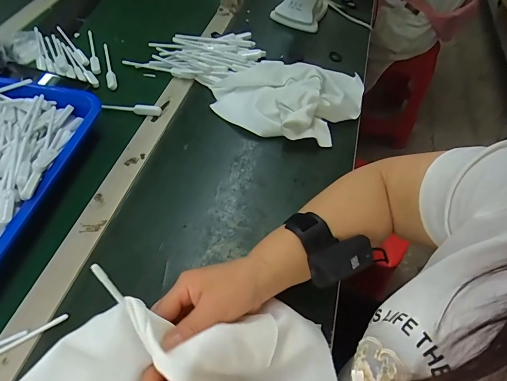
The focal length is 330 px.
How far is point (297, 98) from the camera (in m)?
0.527
